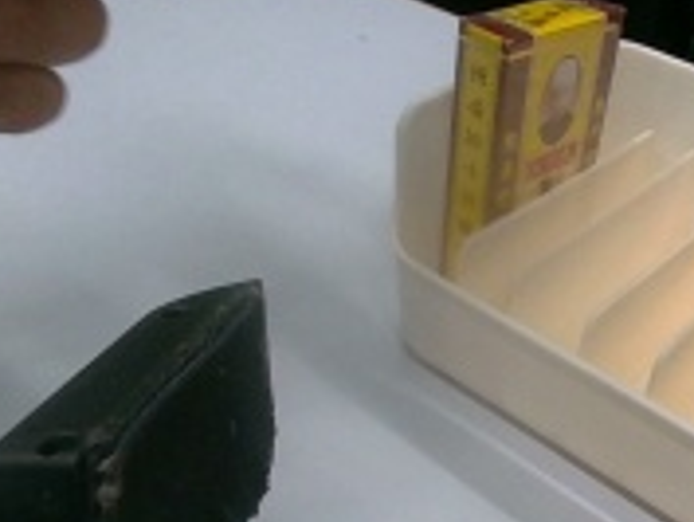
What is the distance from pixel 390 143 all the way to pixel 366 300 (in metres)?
0.137

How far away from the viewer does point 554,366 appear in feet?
0.840

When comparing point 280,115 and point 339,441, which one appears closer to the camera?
point 339,441

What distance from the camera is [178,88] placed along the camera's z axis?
0.511m

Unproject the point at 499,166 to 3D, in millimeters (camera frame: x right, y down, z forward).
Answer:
(52, -32, 285)

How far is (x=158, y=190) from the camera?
424mm

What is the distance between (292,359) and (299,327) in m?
0.018

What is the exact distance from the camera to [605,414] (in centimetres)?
24.9

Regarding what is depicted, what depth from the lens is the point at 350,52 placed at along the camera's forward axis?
56.1cm

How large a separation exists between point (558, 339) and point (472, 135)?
73 millimetres

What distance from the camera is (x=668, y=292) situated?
26.6 cm

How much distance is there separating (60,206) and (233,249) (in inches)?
3.33

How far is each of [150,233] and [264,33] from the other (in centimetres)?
23.3

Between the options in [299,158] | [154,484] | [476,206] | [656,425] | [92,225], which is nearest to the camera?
[154,484]

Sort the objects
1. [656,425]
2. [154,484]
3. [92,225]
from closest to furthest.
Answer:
[154,484] → [656,425] → [92,225]

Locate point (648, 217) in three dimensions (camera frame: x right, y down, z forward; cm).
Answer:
(11.4, -1.7, 30.7)

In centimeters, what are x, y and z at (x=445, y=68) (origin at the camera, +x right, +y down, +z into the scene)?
(6.4, -12.3, 54.8)

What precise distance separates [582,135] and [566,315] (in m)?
0.070

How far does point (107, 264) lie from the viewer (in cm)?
37.6

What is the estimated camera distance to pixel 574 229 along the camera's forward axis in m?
0.303

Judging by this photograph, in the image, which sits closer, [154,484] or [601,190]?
[154,484]

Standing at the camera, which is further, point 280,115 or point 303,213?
point 280,115

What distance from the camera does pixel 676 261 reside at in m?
0.269
